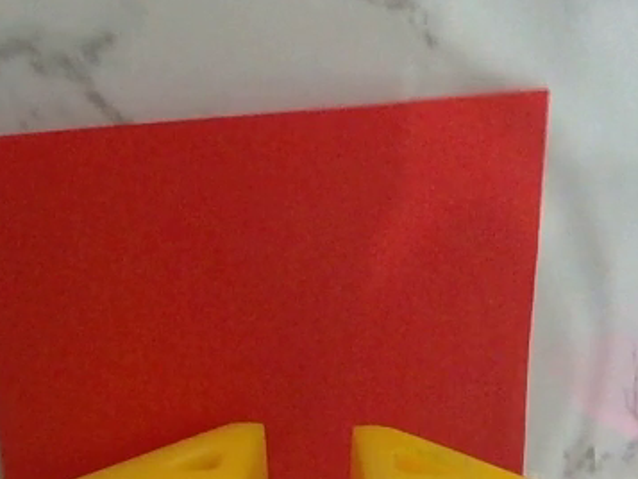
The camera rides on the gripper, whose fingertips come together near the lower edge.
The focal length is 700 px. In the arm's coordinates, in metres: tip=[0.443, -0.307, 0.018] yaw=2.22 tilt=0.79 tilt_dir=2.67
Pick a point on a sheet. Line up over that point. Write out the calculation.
Sheet: pixel (252, 265)
Going straight down, the gripper lands at: (291, 450)
Gap right in the image ≈ -0.006 m
Gap up in the image ≈ 0.027 m
Image right, in the arm's axes = (cos(yaw), sin(yaw)) = (cos(2.22), sin(2.22)) = (-0.605, 0.797)
Image up, in the arm's axes = (-sin(yaw), cos(yaw)) = (-0.797, -0.605)
Move = gap right × image right + gap up × image up = -0.006 × (-0.605, 0.797) + 0.027 × (-0.797, -0.605) = (-0.018, -0.021) m
New position = tip + move = (0.443, -0.307) + (-0.018, -0.021) = (0.425, -0.328) m
Distance to move = √((-0.018)² + (-0.021)²) = 0.028 m
Lined up before the move (within 0.02 m)? 0.028 ≥ 0.02, so no
